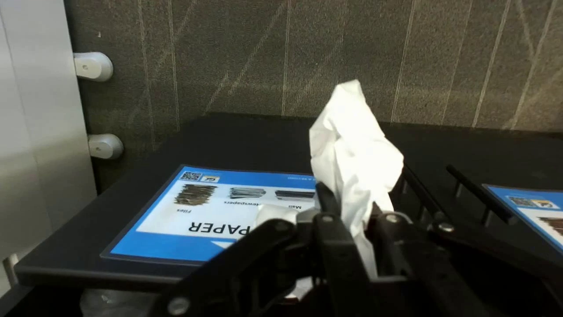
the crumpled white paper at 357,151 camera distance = 0.15 metres.
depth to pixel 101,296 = 0.32 metres.
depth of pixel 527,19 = 0.80 metres.
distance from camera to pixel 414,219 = 0.40 metres.
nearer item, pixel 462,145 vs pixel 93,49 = Pixel 462,145.
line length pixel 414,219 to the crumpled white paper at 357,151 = 0.29 metres.
